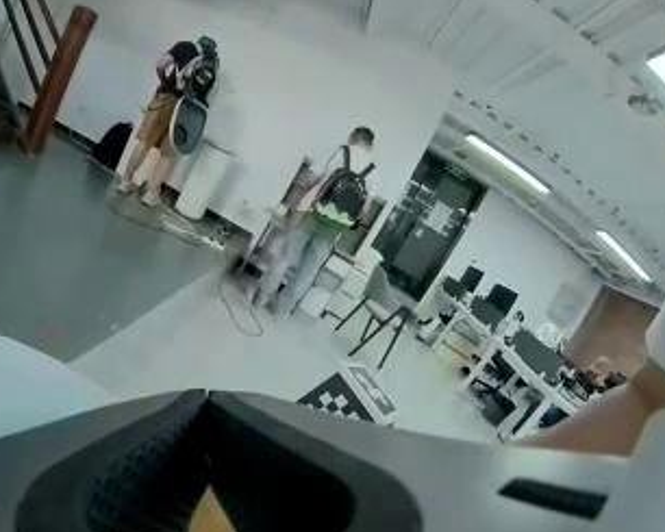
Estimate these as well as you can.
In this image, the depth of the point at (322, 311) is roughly 3568 millimetres.
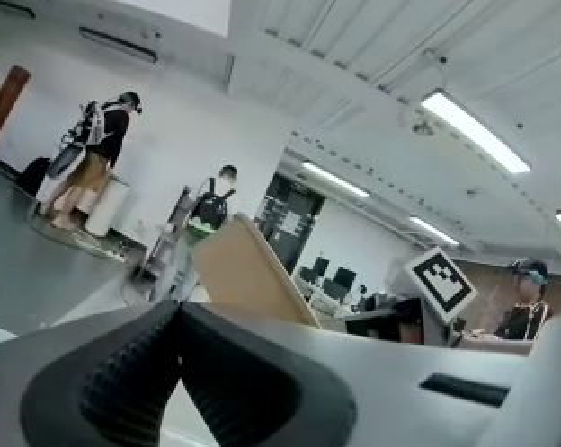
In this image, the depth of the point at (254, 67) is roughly 2951 millimetres.
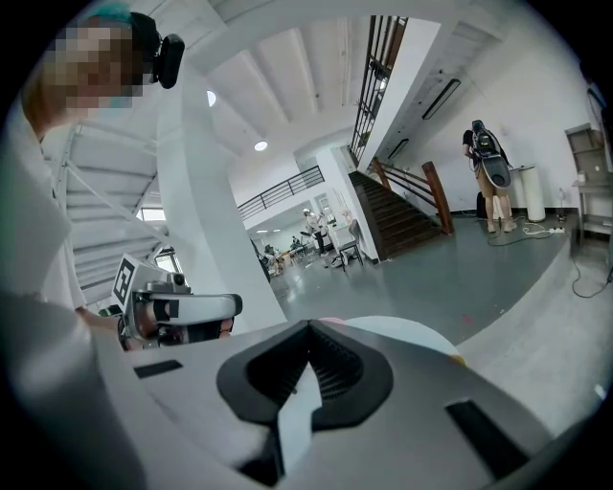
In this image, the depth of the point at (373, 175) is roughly 4981 millimetres.
